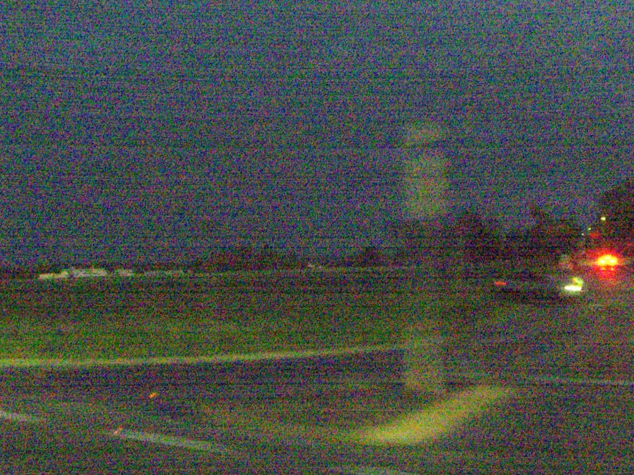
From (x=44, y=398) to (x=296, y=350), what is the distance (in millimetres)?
6664

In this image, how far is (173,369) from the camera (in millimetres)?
12122

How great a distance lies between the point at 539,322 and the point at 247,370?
1488cm

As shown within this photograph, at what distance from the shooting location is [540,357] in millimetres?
12838

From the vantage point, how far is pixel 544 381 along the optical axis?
9.66m

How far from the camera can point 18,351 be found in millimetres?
14046

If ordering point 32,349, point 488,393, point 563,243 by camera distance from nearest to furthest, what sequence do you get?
point 488,393
point 32,349
point 563,243

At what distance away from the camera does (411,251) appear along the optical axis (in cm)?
836

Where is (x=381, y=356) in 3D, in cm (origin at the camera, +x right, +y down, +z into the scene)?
(154, 269, 1394)

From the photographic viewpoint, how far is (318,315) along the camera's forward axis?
59.4ft

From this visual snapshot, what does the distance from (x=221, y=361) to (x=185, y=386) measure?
371 cm

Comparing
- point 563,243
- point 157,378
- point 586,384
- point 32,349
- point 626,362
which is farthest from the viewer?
point 563,243

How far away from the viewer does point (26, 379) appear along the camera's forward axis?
1095cm

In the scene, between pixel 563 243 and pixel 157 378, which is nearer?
pixel 157 378

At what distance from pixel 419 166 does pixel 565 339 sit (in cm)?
1089

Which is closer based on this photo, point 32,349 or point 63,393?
point 63,393

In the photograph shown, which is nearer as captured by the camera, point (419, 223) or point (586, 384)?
point (419, 223)

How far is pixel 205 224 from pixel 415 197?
839cm

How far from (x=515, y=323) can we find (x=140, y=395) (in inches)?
668

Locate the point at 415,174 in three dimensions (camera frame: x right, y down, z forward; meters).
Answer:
(1.36, -0.83, 8.29)

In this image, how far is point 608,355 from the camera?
1298 centimetres

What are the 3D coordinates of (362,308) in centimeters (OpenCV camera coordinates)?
(166, 242, 2133)

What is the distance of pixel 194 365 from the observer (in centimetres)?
1276
